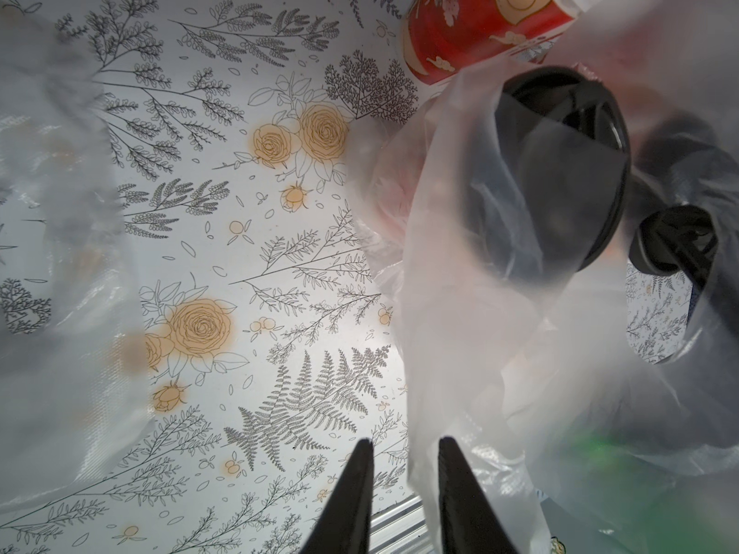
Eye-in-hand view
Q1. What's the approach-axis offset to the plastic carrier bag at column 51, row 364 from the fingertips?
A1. Roughly 97 mm.

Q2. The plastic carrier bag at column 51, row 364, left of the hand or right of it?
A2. Left.

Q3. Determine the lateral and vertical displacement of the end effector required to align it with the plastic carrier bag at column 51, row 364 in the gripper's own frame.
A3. Left by 232 mm / down by 54 mm.

